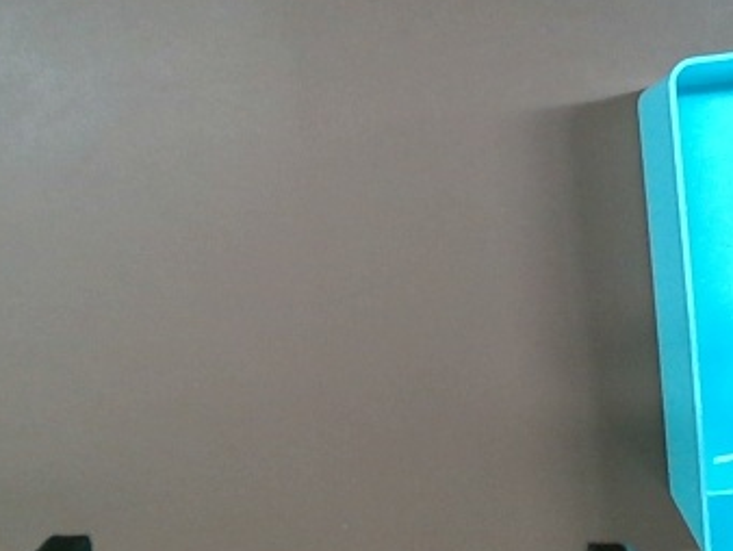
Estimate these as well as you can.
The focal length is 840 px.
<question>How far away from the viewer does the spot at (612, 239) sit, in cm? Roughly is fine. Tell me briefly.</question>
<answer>60 cm.</answer>
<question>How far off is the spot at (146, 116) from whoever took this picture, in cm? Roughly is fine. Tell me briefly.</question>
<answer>61 cm from the camera.</answer>
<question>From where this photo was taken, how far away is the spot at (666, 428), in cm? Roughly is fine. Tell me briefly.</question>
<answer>About 61 cm.</answer>
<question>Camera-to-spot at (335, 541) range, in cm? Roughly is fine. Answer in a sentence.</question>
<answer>The depth is 64 cm.</answer>
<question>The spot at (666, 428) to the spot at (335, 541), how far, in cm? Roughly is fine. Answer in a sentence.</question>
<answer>It's about 26 cm.</answer>
